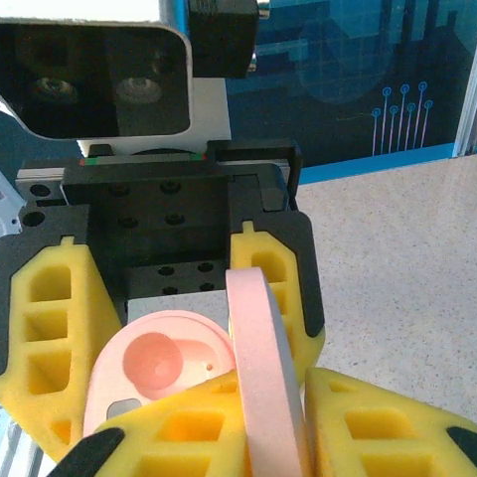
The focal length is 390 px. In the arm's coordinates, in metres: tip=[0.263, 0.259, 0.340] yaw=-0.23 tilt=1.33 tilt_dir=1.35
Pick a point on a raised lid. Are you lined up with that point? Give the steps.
Raised lid: pixel (266, 368)
Spot straight below the gripper: (282, 386)
Gap right in the image ≈ -0.002 m
Gap up in the image ≈ -0.011 m (as if seen from straight overhead; perspective puts the point's pixel above the landing spot)
Image right, in the arm's axes = (cos(yaw), sin(yaw)) = (cos(-0.23), sin(-0.23)) = (0.974, -0.228)
Image up, in the arm's axes = (-sin(yaw), cos(yaw)) = (0.228, 0.974)
Move = gap right * image right + gap up * image up = -0.002 * (0.974, -0.228) + (-0.011) * (0.228, 0.974) = (-0.004, -0.010) m
Goal = tip + move = (0.263, 0.259) + (-0.004, -0.010) = (0.259, 0.249) m
Distance to move = sqrt((-0.004)^2 + (-0.010)^2) = 0.011 m
Lined up (within 0.02 m)? 0.011 < 0.02, so yes
